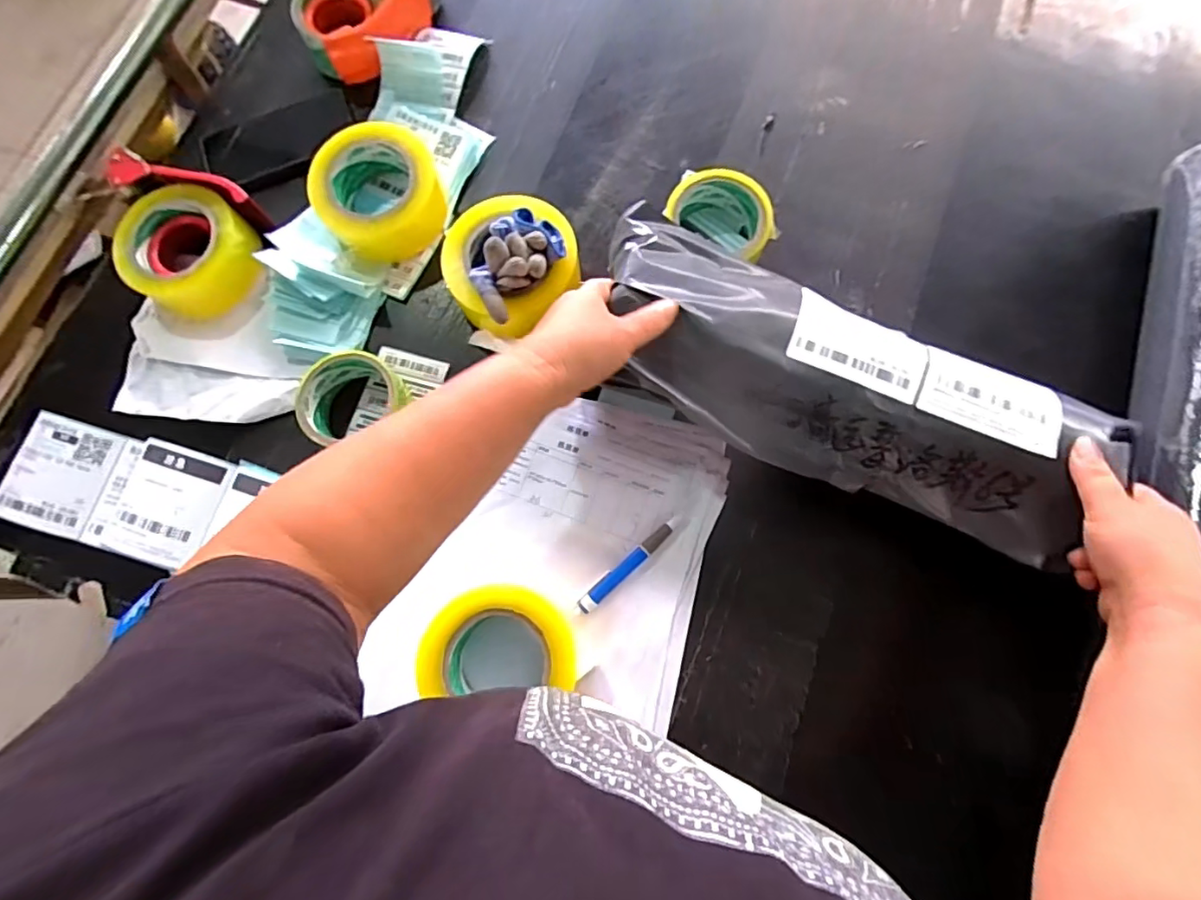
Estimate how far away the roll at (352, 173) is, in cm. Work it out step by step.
Edge pixels: (380, 120), (380, 266)
Real size across the view ≈ 14.4 cm
Size in the image = 266 − 120 = 146 px
Focal length ≈ 570 px
Distance = focal length × real size ÷ size in the image = 570 × 14.4 ÷ 146 = 56.2 cm
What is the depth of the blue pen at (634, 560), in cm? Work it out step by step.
Edge pixels: (578, 611), (679, 518)
Real size across the view ≈ 11.8 cm
Size in the image = √((679 − 578)² + (611 − 518)²) = 137 px
Distance = focal length × real size ÷ size in the image = 570 × 11.8 ÷ 137 = 49.1 cm
